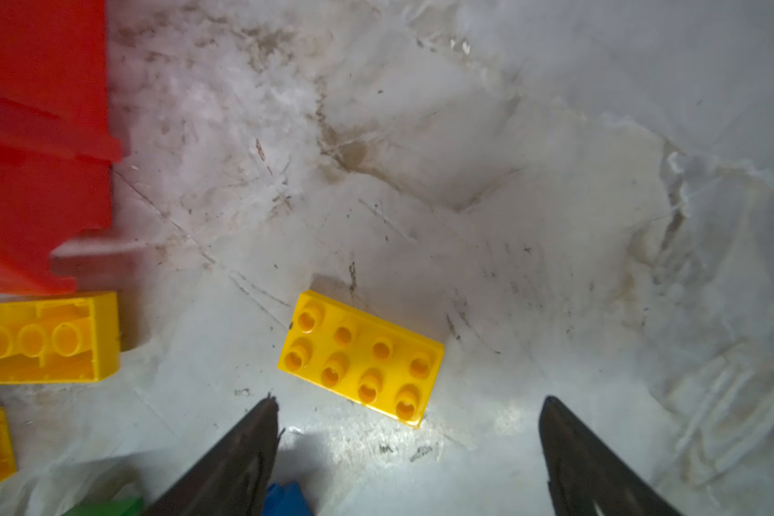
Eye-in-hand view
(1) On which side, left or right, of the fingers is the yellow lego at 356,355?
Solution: Left
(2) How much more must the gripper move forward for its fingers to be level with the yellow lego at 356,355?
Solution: Roughly 3.0 cm
